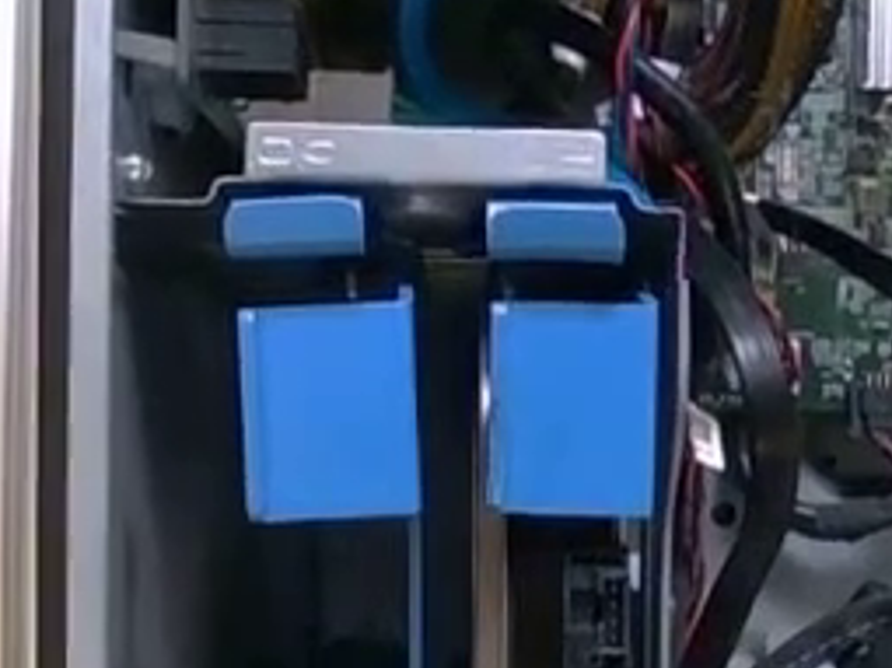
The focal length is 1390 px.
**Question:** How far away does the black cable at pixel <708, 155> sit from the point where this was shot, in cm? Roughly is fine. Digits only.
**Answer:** 23

